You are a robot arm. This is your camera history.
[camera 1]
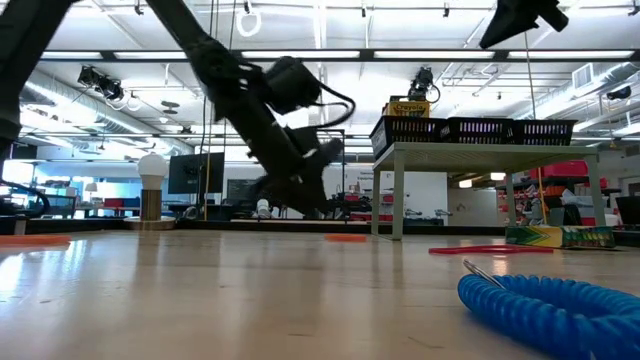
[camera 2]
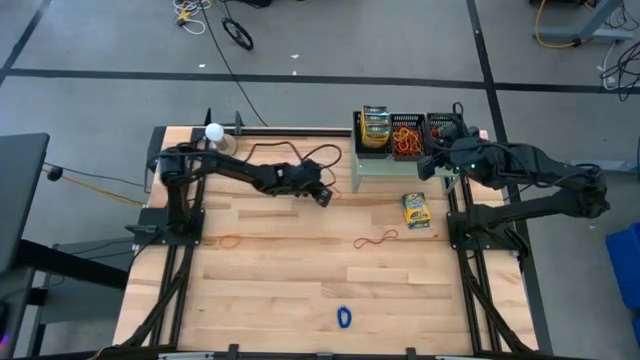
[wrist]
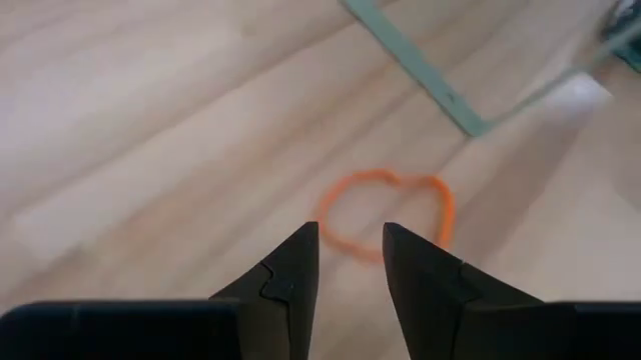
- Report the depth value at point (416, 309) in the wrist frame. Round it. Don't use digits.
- three inches
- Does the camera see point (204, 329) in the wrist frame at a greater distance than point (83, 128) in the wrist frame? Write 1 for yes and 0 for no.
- 0
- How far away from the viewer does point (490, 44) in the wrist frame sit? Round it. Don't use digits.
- eight inches
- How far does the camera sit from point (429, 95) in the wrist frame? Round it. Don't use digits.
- seven inches
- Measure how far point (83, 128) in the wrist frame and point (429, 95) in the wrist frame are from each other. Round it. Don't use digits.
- seven inches
